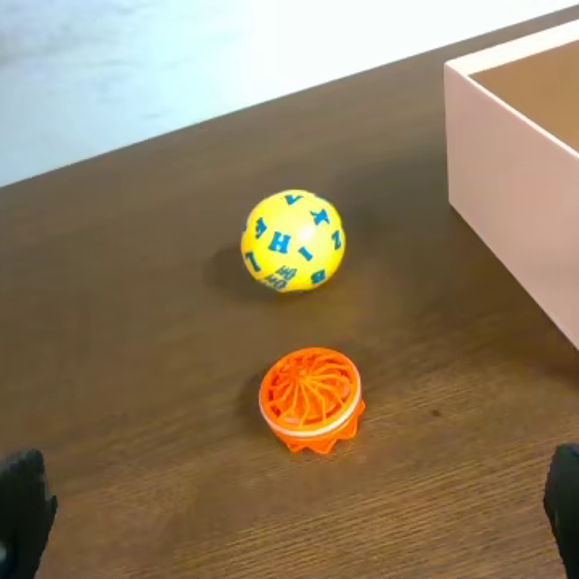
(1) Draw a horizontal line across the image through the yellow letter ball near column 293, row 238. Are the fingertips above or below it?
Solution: below
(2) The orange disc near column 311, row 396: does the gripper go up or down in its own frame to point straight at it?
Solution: down
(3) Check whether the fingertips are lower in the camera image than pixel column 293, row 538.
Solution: no
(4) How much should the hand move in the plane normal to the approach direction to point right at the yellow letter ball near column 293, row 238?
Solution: left 0.2 inches / down 1.3 inches
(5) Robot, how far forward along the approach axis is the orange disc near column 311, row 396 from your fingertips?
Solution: 5.3 inches
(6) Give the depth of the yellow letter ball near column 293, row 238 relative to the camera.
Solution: 11.9 inches
